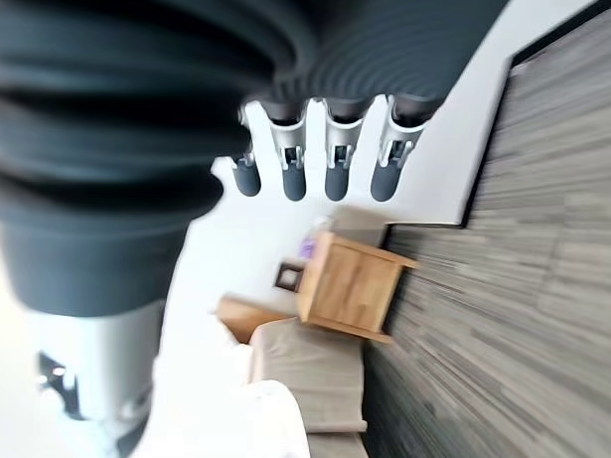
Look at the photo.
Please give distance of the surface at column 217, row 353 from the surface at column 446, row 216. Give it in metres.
1.153 m
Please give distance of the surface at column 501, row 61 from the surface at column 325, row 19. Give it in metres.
1.331 m
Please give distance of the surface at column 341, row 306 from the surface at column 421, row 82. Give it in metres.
1.225 m
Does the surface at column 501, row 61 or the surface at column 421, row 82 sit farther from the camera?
the surface at column 501, row 61
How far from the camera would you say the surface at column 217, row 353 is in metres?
1.441 m
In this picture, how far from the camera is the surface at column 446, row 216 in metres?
1.127 m
